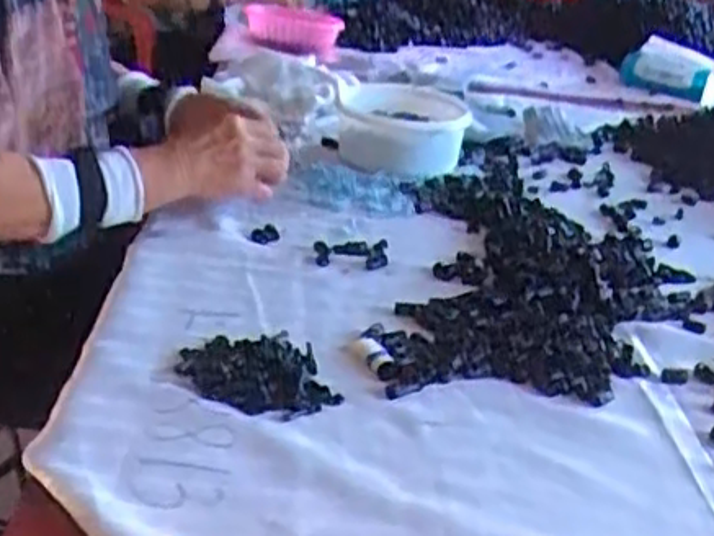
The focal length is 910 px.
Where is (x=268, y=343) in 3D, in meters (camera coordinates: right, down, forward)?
(-0.067, 0.058, 0.692)

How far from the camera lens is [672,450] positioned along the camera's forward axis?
644mm

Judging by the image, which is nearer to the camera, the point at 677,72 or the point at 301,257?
the point at 301,257

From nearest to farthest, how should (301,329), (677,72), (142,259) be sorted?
(301,329) → (142,259) → (677,72)

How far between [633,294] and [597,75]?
0.966m

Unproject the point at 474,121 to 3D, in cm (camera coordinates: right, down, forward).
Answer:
(15.0, -18.7, 115.6)

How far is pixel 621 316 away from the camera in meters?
0.796

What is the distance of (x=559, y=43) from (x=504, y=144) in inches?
28.16

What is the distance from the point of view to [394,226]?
974 millimetres

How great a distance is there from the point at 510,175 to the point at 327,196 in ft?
0.838

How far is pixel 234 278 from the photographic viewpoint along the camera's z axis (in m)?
0.818

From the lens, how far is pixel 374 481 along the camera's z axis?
584 millimetres

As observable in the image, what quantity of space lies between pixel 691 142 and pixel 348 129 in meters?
0.497

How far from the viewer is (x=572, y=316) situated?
0.771 metres

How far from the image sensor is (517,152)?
1185 millimetres

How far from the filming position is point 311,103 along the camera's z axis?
4.210 feet

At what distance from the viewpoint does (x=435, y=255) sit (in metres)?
0.894

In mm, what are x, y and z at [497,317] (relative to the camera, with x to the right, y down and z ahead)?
(118, 42, 758)

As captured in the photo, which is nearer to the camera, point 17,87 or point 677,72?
point 17,87

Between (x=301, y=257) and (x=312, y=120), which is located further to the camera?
(x=312, y=120)

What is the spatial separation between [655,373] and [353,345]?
0.247m

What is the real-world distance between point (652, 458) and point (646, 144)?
2.454 ft

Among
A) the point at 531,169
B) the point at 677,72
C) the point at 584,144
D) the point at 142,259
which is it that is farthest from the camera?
the point at 677,72
